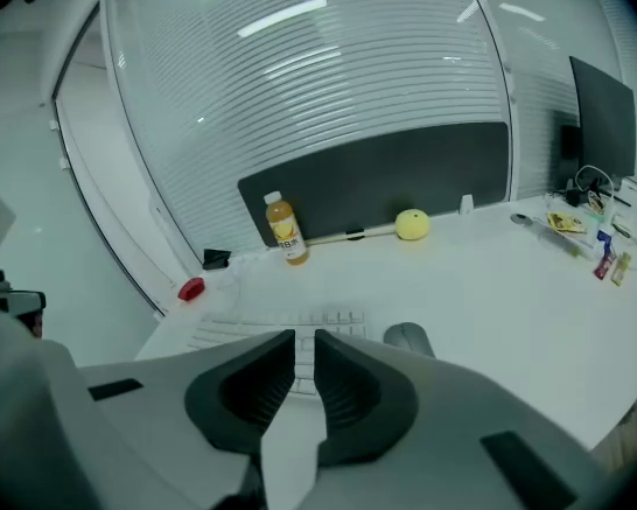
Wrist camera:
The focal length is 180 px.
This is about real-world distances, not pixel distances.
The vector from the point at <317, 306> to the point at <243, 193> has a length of 35.7 centimetres.
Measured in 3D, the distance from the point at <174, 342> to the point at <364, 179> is 62.0 centimetres.
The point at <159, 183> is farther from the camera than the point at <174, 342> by 14.4 centimetres.
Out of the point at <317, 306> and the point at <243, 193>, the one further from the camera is the point at <243, 193>.
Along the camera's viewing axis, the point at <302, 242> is 43.4 centimetres out.
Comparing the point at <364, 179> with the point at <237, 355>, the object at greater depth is the point at <364, 179>.
